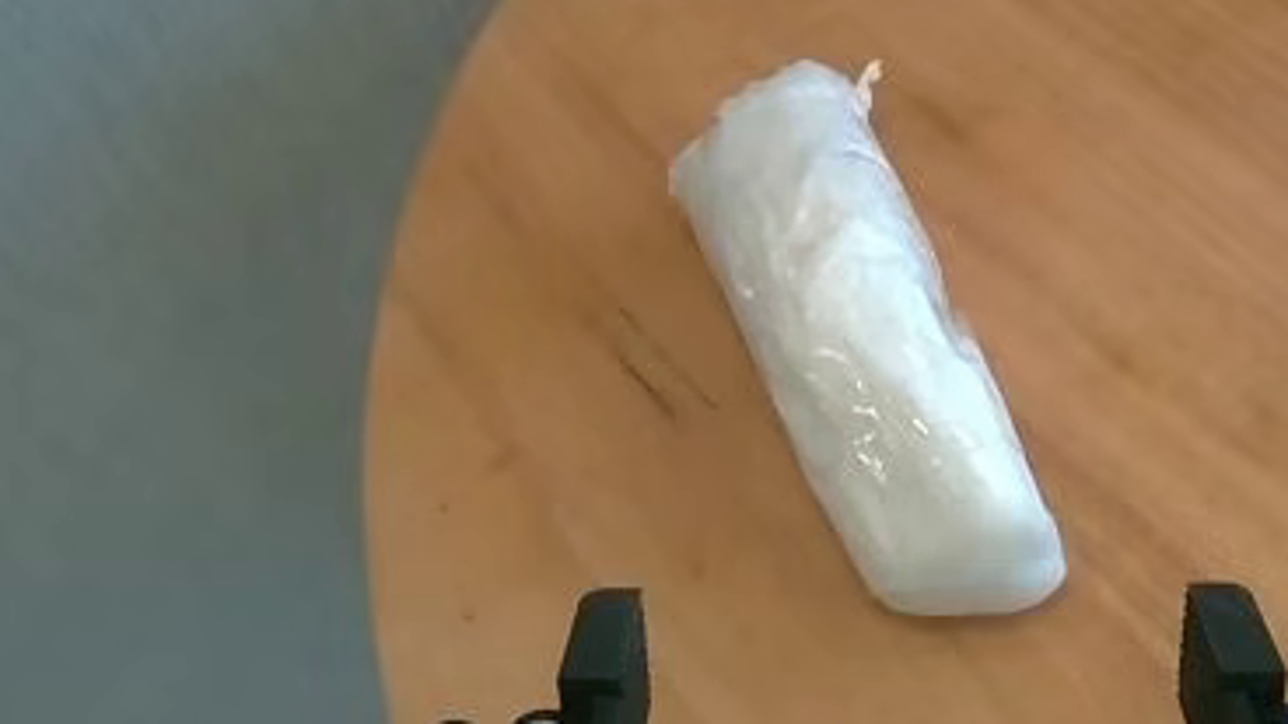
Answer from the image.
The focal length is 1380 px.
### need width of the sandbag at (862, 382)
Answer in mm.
41 mm

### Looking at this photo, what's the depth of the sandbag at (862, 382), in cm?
26.6 cm

